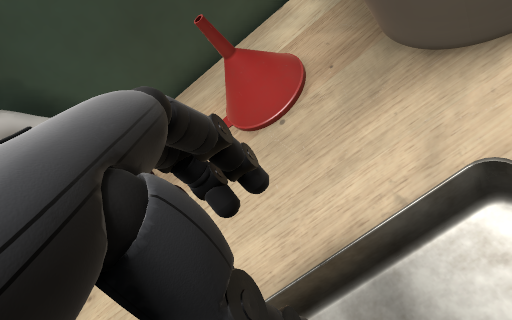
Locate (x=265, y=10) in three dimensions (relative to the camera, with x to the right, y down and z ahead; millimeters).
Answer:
(14, -222, 549)

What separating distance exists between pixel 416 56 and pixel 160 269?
34.3 centimetres

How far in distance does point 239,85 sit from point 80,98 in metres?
0.285

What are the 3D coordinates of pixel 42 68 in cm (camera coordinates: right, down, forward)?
(-29.8, -12.8, 51.6)

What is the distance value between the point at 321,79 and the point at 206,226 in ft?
1.142

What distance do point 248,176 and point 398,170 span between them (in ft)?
0.537

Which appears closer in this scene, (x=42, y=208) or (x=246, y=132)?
(x=42, y=208)

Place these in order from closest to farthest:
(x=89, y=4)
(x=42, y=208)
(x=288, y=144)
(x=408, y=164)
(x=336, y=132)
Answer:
1. (x=42, y=208)
2. (x=408, y=164)
3. (x=336, y=132)
4. (x=288, y=144)
5. (x=89, y=4)

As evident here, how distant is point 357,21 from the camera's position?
428 millimetres

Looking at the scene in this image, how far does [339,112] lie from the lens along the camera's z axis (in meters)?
0.374

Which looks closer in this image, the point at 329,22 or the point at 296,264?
the point at 296,264

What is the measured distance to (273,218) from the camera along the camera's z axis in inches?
13.99

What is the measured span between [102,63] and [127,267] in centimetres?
51.8

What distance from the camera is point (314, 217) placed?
32.9 centimetres

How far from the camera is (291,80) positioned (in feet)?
1.375

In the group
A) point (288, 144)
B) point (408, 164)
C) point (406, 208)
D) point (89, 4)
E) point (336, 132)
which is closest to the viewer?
point (406, 208)

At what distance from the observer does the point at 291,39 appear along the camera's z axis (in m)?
0.488

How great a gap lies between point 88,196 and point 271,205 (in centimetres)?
29.7

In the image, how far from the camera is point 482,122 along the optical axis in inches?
11.15

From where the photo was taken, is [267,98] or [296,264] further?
[267,98]

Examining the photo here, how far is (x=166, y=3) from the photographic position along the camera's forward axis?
1.655 ft

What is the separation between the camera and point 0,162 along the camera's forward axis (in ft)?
0.229

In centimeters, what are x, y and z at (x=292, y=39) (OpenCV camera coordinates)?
(4.8, -15.8, 48.6)
